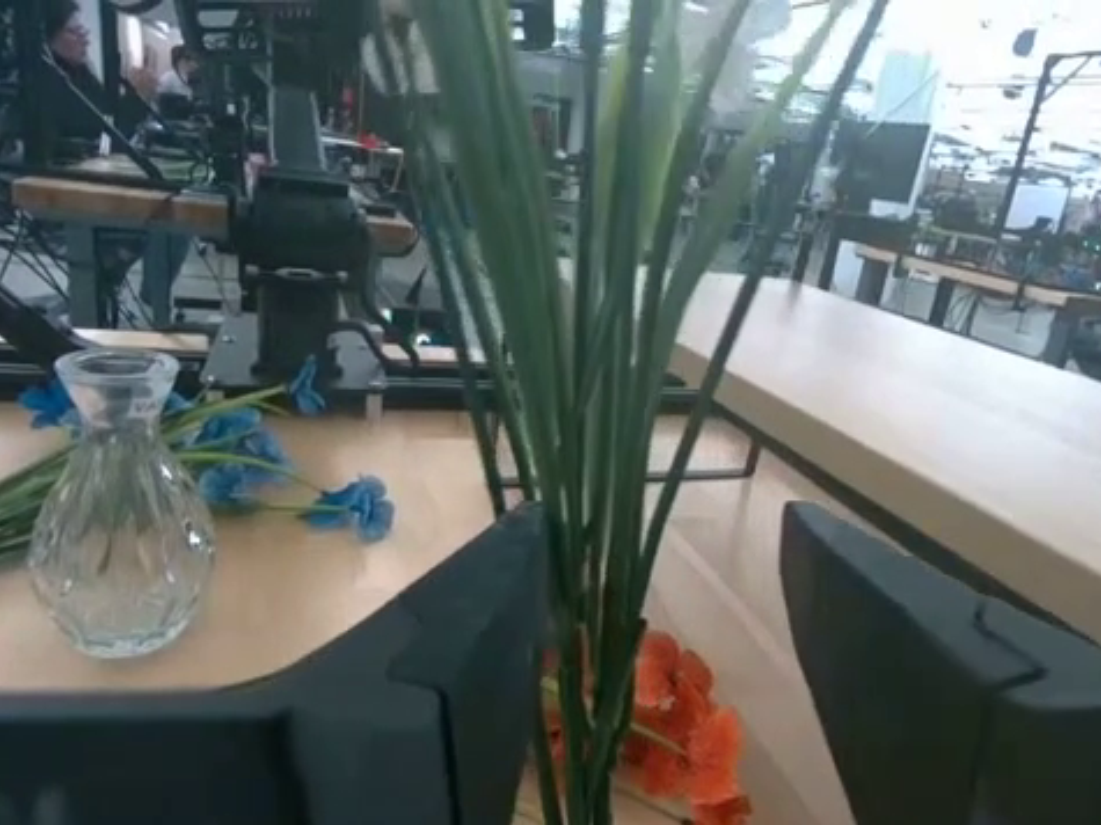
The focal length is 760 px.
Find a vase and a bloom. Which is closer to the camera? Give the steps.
Vase: pixel (121, 536), depth ≈ 27.4 cm
Bloom: pixel (358, 506), depth ≈ 40.6 cm
Comparison: 27.4 < 40.6
Answer: vase
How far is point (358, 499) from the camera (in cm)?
40.7
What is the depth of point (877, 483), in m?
0.182
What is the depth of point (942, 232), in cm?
360.5
